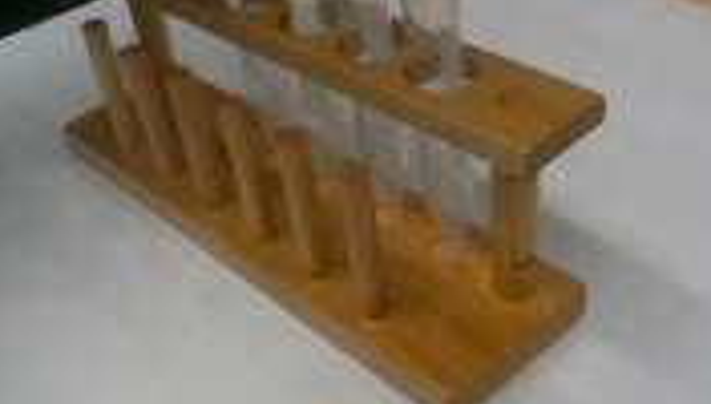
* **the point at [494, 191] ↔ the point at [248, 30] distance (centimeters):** 10.4
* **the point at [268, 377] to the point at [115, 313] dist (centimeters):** 7.2
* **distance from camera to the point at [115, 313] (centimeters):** 32.7
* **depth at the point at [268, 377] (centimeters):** 29.3
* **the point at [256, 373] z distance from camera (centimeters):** 29.5
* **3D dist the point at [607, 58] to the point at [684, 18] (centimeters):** 5.3
